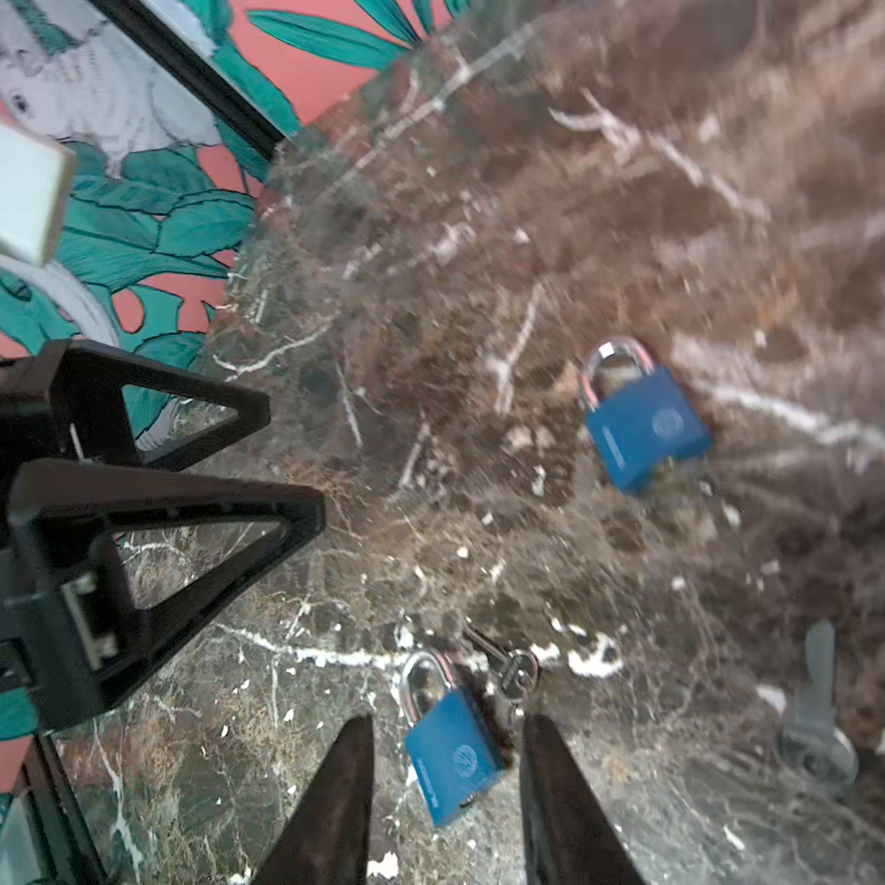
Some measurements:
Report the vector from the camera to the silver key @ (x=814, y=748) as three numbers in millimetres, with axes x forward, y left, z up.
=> (142, -106, -77)
